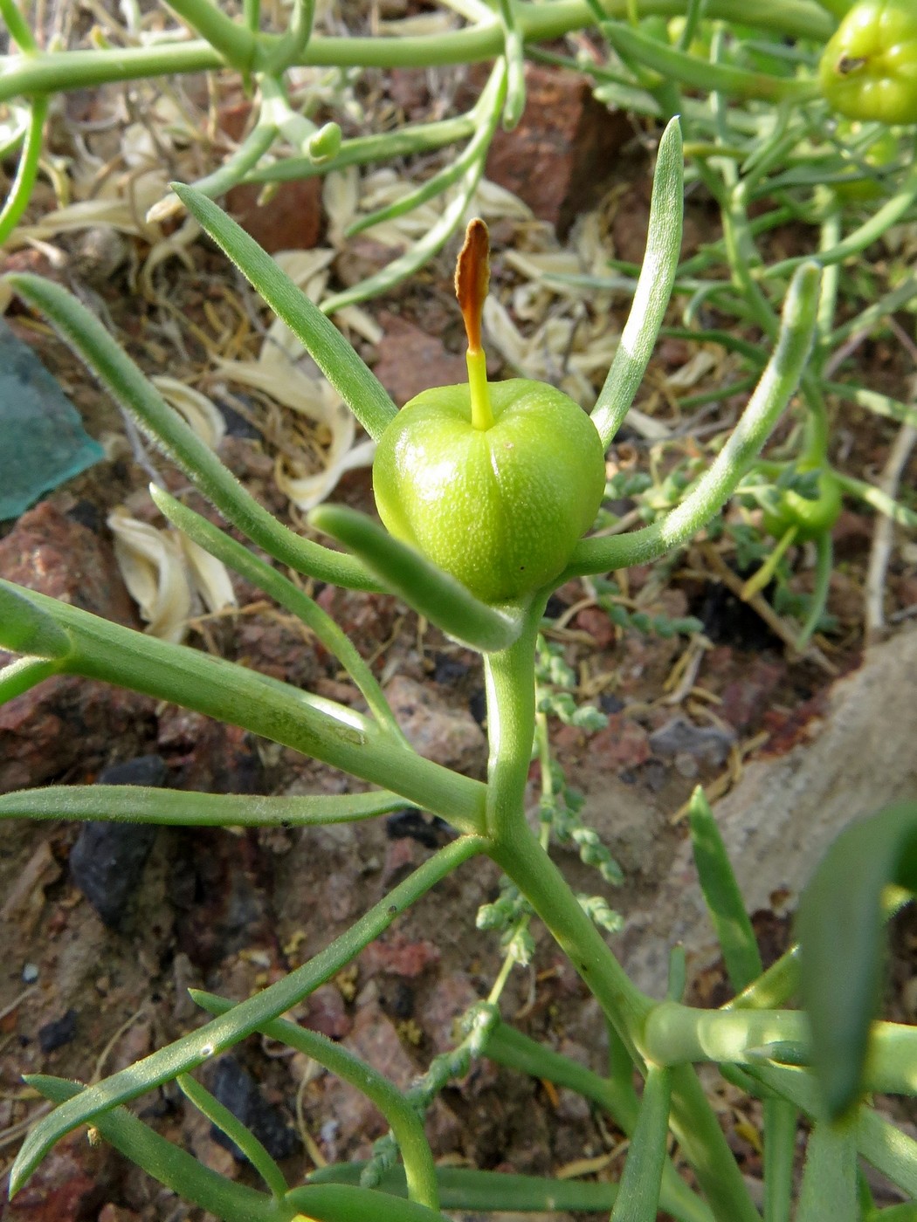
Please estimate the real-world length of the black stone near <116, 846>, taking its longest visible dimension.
The estimated length of the black stone near <116, 846> is 0.4 inches.
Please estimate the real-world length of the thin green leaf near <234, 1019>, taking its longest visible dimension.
The estimated length of the thin green leaf near <234, 1019> is 1.0 inches.
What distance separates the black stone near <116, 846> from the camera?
Along the camera's viewing axis, the black stone near <116, 846> is 3.2 inches out.
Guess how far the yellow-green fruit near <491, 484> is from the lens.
Seen from the camera, the yellow-green fruit near <491, 484> lies at a depth of 2.0 inches.
